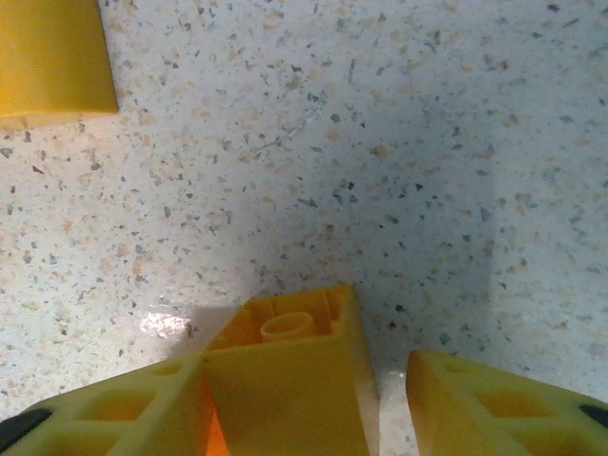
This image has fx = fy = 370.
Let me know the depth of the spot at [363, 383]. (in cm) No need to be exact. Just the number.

8

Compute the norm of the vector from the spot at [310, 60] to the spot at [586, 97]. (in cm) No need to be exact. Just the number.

6

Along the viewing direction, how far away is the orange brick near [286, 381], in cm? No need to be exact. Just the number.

8

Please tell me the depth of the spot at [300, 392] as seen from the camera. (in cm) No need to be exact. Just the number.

8

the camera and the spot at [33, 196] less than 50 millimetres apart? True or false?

False.

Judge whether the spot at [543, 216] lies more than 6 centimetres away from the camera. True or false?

True.

